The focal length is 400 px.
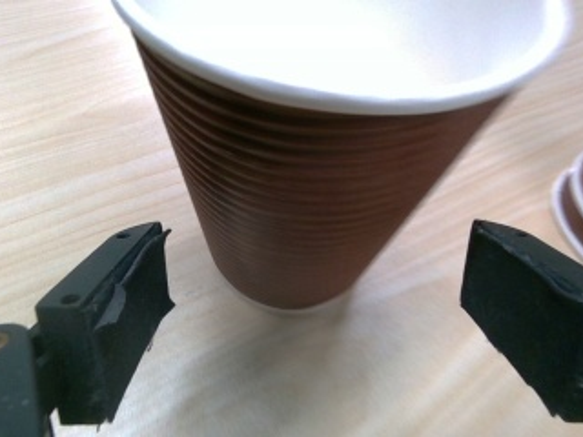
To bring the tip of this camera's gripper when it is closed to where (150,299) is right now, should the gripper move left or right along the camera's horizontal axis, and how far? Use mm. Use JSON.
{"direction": "left", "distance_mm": 37}

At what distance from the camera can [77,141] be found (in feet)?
0.634

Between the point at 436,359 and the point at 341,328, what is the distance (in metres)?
0.037

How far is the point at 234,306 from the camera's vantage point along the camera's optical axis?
15.3 centimetres

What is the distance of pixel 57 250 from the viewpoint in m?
0.158

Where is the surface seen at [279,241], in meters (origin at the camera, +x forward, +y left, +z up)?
(0.097, 0.003, -0.006)

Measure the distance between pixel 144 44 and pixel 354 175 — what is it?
1.71 inches

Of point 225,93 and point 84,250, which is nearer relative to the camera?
point 225,93

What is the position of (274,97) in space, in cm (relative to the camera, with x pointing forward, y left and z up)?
(5.8, 0.3, 1.8)

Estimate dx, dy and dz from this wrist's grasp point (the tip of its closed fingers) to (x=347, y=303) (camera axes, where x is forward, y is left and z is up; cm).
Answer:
(4.6, -1.7, -2.6)

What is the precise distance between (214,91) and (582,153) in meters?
0.243

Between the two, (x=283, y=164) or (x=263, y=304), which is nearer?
(x=283, y=164)

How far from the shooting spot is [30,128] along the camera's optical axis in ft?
0.638

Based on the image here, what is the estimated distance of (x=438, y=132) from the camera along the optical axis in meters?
0.068

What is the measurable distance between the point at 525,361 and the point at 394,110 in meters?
0.055

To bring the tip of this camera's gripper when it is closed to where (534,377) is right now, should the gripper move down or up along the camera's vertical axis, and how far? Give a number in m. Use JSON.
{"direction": "down", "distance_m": 0.022}

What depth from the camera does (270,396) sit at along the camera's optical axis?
0.136 meters

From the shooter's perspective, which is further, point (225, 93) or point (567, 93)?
point (567, 93)

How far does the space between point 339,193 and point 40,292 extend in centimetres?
13.1

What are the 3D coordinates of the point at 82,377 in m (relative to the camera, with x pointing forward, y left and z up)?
(0.065, 0.035, -0.027)

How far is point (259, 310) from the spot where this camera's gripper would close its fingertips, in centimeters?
5.2

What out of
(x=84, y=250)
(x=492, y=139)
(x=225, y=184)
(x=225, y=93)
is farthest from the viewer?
(x=492, y=139)

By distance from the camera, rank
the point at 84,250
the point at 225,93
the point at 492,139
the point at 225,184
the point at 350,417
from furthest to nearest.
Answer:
1. the point at 492,139
2. the point at 84,250
3. the point at 350,417
4. the point at 225,184
5. the point at 225,93

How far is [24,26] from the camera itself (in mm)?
247

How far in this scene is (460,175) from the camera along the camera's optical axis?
0.208m

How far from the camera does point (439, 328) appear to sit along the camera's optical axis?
15.7 cm

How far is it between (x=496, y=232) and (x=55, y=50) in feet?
0.858
